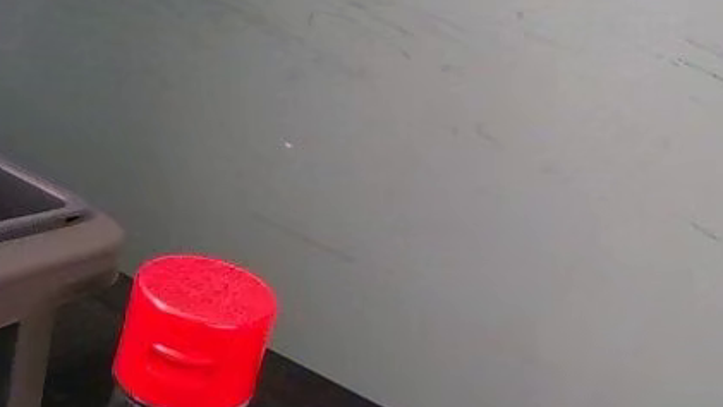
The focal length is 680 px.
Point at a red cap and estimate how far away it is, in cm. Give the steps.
Pixel: (198, 320)
Opposite edges: (126, 319), (263, 353)
Size in pixels = √((263 - 126)² + (353 - 319)²) = 141 px
True size ≈ 2.7 cm
Depth = focal length × true size / size in pixels = 680 × 2.7 / 141 = 13.0 cm
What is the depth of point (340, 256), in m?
0.74
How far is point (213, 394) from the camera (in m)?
0.14
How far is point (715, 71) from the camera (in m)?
0.59
